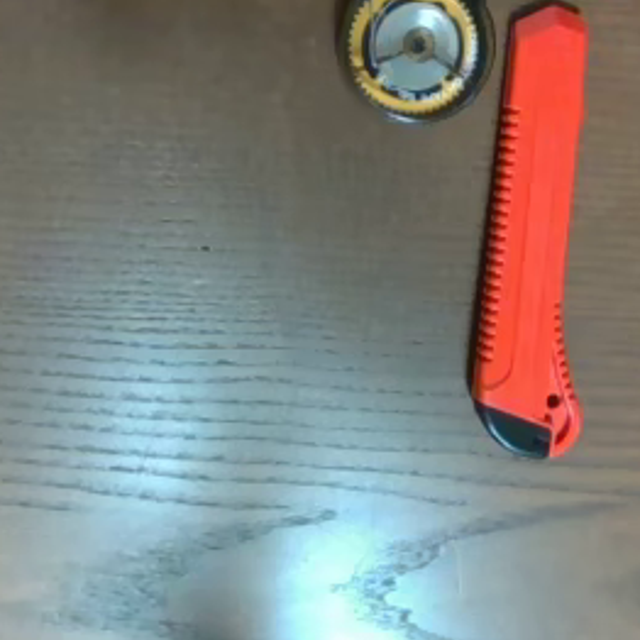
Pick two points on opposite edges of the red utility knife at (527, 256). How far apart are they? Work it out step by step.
True size ~ 14.5 cm
Edge pixels: (525, 455), (531, 13)
Size in the image = sqrt((531 - 525)**2 + (455 - 13)**2) = 442 px
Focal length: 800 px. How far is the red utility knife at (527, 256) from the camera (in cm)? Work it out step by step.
Depth = focal length * true size / size in the image = 800 * 14.5 / 442 = 26.2 cm
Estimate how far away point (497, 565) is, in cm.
29.7
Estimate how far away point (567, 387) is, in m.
0.269
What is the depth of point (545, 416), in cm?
26.8
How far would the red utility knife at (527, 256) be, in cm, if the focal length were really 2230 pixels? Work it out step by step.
Depth = focal length * true size / size in the image = 2230 * 14.5 / 442 = 73.2 cm
